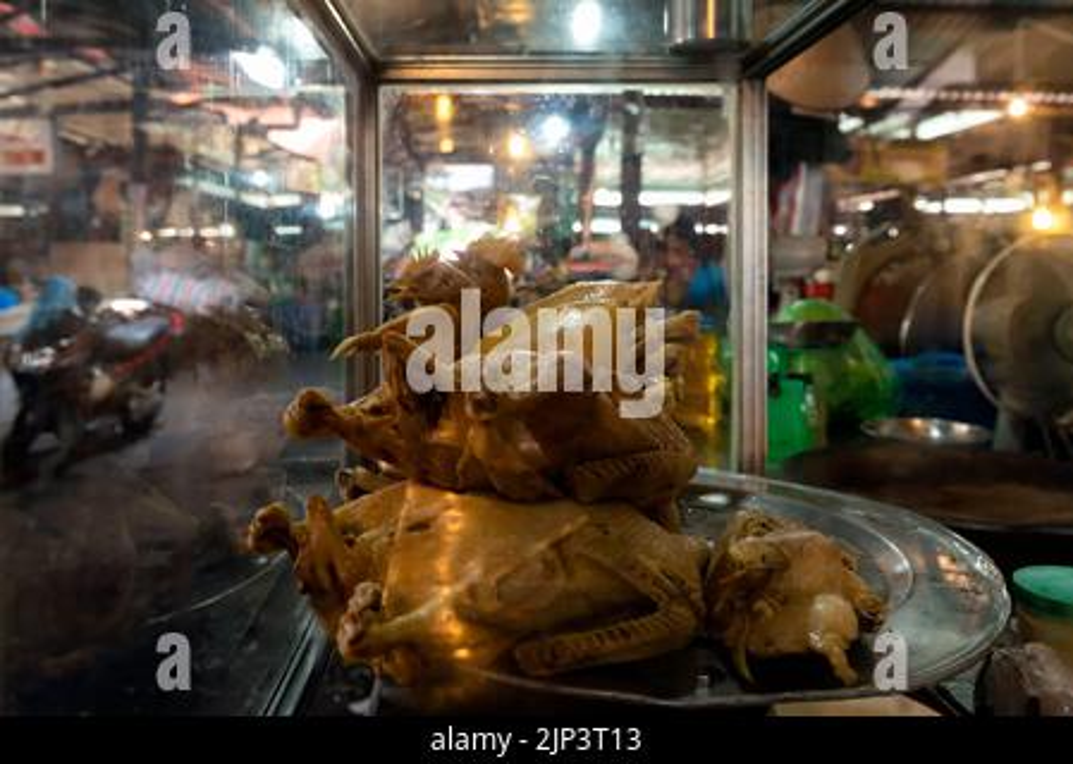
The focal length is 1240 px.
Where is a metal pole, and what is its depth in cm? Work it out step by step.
Pixel: (751, 280)
Endpoints: (746, 471), (751, 79)
Apparent size = √((751 - 746)² + (471 - 79)²) = 392 px
Real size ≈ 40.3 cm
Depth = focal length · real size / apparent size = 1240 · 40.3 / 392 = 127.5 cm
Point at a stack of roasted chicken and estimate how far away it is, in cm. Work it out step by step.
Pixel: (541, 502)
Endpoints: (292, 407), (871, 626)
Apparent size = √((871 - 292)² + (626 - 407)²) = 619 px
Real size ≈ 41.0 cm
Depth = focal length · real size / apparent size = 1240 · 41.0 / 619 = 82.1 cm
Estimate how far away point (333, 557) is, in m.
0.828
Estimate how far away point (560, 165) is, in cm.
132.7
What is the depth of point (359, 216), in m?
1.285
